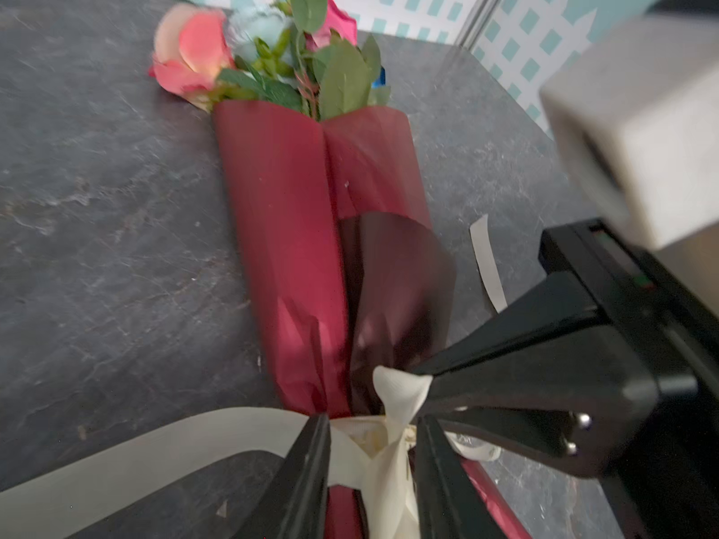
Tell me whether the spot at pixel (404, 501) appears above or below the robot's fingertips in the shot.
below
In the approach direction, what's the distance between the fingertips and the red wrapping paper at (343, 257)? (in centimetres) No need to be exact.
9 cm
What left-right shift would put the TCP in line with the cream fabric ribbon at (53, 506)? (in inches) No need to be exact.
left 5 in
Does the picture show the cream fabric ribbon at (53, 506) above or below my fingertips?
below
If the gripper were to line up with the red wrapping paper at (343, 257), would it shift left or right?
left
